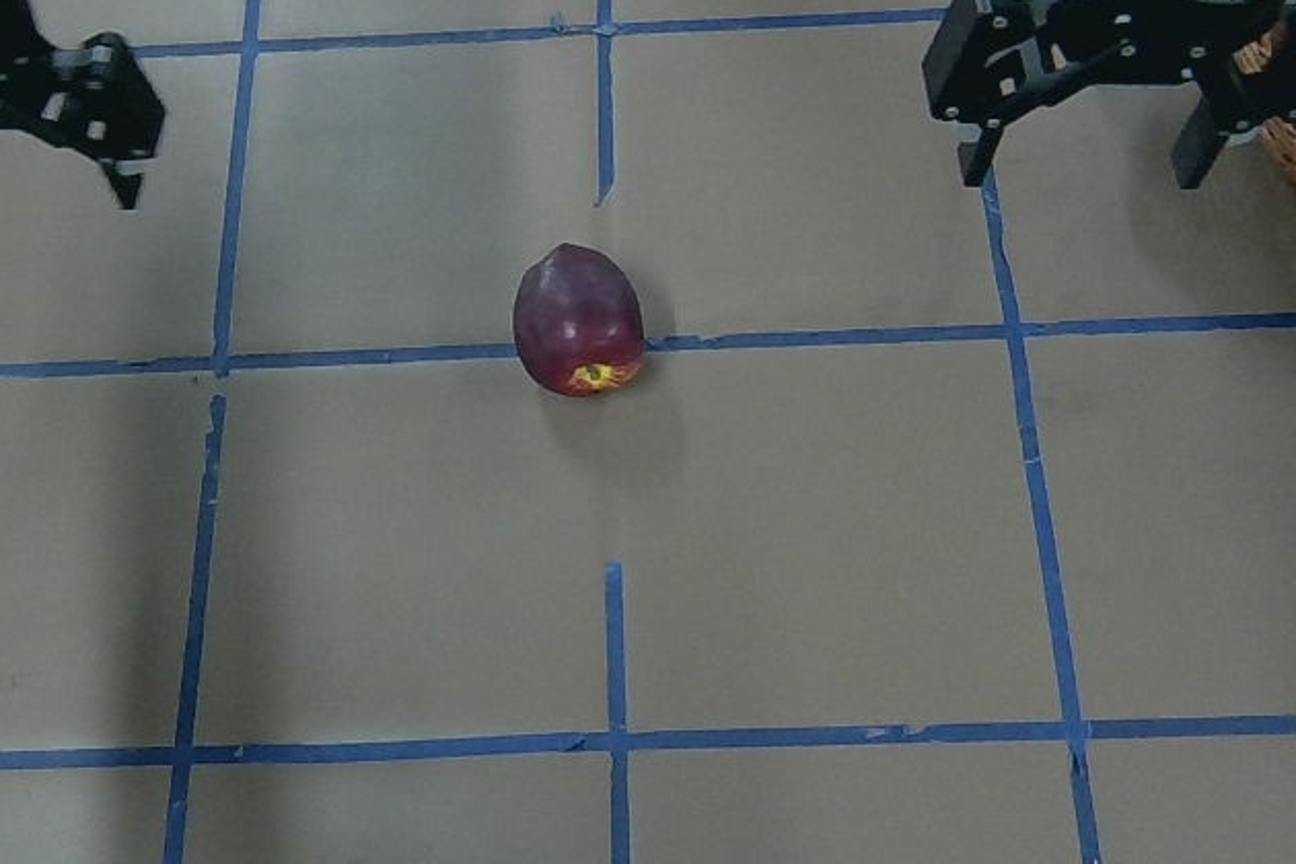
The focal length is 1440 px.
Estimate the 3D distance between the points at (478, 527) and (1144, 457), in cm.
39.0
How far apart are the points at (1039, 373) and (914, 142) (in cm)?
17.7
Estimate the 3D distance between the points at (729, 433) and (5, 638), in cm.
43.8
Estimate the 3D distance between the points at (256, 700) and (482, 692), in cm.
12.7
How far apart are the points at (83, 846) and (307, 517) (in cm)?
21.4
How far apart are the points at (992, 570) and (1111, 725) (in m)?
0.10
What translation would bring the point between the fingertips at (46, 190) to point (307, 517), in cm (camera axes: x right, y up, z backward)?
10.8, -17.8, -12.4
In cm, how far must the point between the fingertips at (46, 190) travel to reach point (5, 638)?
27.4
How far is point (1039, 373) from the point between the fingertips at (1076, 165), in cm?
27.6
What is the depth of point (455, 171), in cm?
94.4
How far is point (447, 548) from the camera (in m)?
0.83
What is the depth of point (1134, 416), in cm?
84.5
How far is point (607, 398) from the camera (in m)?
0.87
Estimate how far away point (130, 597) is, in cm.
83.3
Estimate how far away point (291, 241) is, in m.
0.93
